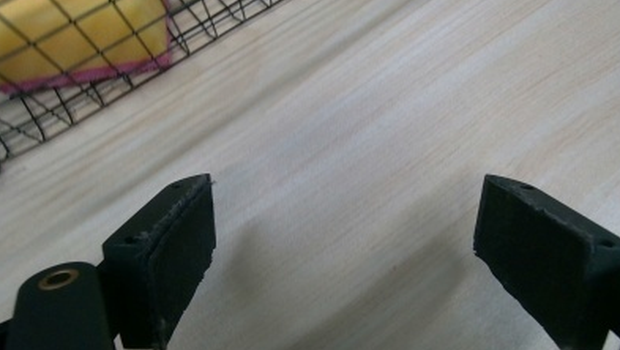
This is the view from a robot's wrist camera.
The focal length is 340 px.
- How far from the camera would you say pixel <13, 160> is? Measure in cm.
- 13.3 cm
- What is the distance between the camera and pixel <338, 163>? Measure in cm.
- 12.5 cm
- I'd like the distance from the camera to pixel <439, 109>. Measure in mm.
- 129 mm
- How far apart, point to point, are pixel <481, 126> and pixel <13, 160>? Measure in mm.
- 179 mm
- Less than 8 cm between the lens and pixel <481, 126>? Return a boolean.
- false
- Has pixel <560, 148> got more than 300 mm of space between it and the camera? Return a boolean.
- false
